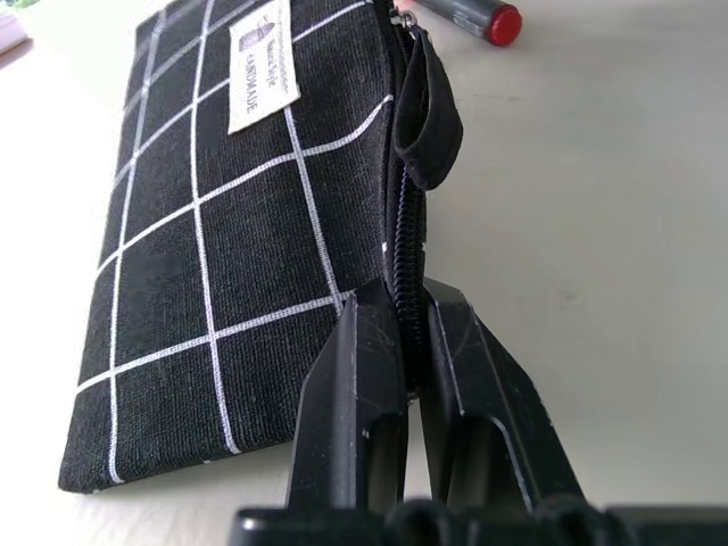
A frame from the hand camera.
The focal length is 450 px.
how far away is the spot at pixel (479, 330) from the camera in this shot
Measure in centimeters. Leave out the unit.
7

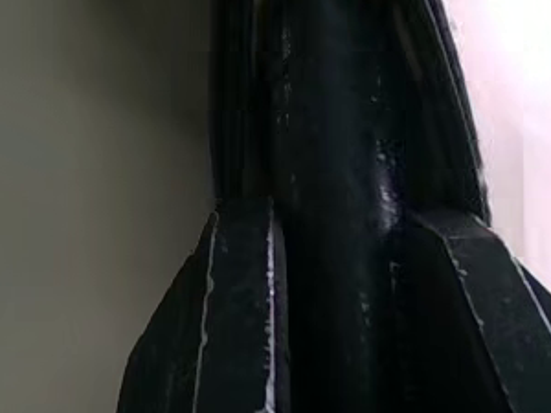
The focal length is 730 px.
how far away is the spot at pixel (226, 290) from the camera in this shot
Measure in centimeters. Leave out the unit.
7

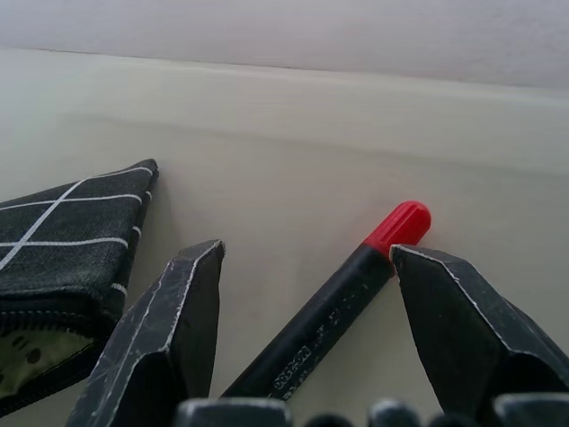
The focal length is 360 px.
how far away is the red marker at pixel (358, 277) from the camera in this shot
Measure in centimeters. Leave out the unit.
13

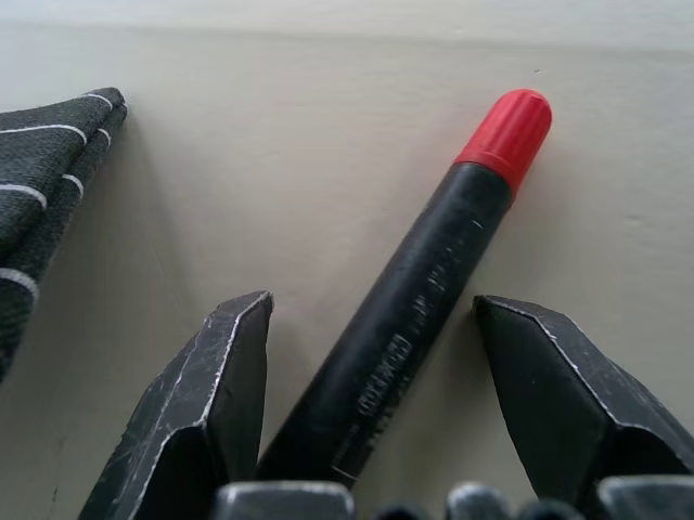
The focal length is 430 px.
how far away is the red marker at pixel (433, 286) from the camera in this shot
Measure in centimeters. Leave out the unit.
9

